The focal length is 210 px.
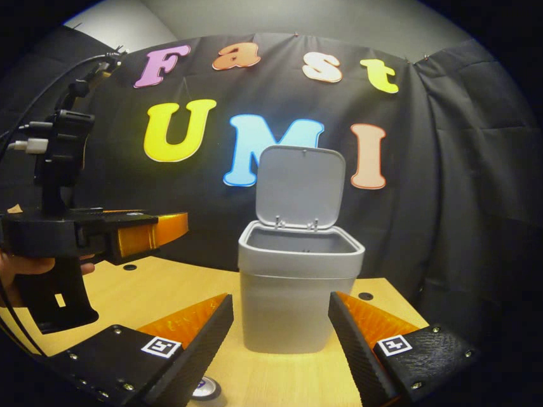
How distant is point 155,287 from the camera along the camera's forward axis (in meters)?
0.471

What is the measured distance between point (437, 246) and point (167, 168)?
1.191 metres

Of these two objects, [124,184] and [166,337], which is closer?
[166,337]

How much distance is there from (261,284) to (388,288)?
0.607 meters

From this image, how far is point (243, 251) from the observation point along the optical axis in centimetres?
25.5

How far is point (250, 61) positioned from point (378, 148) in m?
0.699

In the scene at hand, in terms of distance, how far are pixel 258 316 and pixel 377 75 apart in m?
1.148

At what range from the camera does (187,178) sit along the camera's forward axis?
68.7cm

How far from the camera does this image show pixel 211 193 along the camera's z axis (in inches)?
27.37

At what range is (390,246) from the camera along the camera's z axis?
2.366 feet

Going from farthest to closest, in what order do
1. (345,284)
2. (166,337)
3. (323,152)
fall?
1. (323,152)
2. (345,284)
3. (166,337)

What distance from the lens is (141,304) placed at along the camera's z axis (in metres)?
0.375

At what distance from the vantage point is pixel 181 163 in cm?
68.2

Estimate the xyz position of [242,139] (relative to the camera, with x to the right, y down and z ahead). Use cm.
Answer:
(-10.3, -25.8, 68.2)

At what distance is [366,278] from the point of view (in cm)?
73.4

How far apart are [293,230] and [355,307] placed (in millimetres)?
338

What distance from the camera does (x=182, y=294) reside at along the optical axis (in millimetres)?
470

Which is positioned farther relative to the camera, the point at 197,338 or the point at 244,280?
the point at 244,280

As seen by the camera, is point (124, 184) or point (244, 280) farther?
point (124, 184)

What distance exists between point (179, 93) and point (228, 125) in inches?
11.86

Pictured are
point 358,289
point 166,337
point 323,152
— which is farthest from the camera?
point 358,289

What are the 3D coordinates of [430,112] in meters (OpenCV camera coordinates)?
(0.785, -0.533, 0.681)

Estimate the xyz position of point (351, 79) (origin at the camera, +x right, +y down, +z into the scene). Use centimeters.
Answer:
(34.8, -64.6, 69.9)
